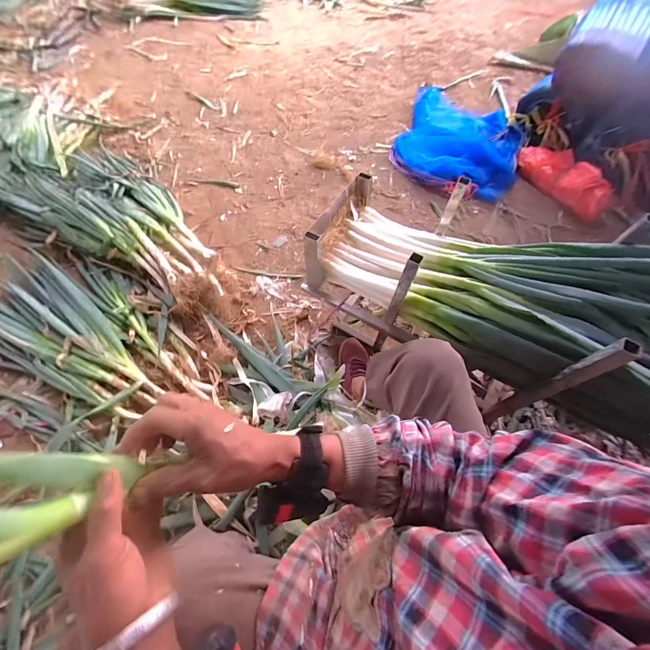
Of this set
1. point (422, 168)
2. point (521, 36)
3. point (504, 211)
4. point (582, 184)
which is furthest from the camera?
point (521, 36)

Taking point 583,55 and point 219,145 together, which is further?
point 219,145

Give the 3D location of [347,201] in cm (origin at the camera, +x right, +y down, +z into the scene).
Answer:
(6.0, -32.3, 79.7)

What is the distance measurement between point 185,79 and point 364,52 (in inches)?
37.38

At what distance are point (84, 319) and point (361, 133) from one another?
4.159ft

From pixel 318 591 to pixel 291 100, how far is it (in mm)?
1810

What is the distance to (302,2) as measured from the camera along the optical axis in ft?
6.290

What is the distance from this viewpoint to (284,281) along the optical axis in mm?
1030

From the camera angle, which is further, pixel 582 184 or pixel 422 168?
pixel 422 168

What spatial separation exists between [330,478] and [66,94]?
1.881 meters

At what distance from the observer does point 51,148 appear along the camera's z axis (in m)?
1.182

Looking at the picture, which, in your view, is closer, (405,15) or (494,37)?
(494,37)

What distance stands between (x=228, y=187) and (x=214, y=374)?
2.591 feet

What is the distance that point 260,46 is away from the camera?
171.3 centimetres

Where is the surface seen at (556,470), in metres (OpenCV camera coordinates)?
(0.177, 0.111, 0.232)

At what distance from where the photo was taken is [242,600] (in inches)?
14.44

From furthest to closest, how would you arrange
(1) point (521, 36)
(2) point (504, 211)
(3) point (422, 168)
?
(1) point (521, 36), (3) point (422, 168), (2) point (504, 211)

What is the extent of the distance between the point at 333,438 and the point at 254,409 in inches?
19.47

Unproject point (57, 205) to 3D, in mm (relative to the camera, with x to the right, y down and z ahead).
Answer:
(-883, -394, 1003)

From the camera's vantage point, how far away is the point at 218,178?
124.6 centimetres

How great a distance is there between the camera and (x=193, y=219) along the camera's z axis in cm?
113.5

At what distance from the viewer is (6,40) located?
5.523 feet

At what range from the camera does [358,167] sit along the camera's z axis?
1.258m
